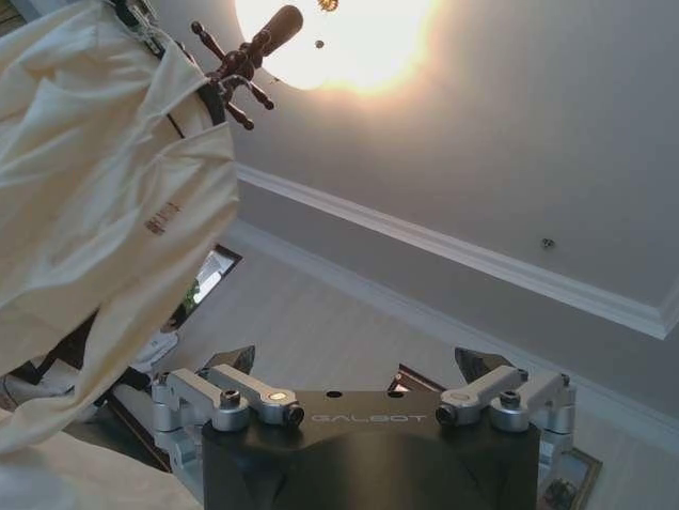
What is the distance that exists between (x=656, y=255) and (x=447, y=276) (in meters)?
1.329

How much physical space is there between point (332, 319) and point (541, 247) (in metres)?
2.115

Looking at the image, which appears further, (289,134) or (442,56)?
(289,134)

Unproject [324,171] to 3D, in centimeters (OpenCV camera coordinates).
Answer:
(-12.3, -66.3, 333.0)

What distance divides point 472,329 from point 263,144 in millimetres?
2399

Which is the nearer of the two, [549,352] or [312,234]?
[549,352]

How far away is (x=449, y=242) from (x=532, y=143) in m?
1.074

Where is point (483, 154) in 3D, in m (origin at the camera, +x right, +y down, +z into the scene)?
(0.783, -0.548, 2.282)

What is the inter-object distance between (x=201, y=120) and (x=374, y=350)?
3.186 metres

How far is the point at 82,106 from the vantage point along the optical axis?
703mm

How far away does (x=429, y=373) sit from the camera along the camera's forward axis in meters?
3.525

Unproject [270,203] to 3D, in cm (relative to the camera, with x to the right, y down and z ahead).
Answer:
(-67.7, -50.4, 410.7)

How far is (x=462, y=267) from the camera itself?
9.755ft

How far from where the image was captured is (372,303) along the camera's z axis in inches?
159.68

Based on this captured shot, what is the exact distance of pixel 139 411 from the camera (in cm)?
322.3

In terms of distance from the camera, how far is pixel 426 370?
3.543m

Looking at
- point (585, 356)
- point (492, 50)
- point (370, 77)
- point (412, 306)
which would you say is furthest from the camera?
point (412, 306)

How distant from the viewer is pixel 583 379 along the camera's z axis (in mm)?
3116

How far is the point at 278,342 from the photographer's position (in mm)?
4067

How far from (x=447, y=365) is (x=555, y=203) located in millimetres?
1752

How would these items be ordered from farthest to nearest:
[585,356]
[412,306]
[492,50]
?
[412,306], [585,356], [492,50]

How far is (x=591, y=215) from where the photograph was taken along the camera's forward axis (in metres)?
2.167
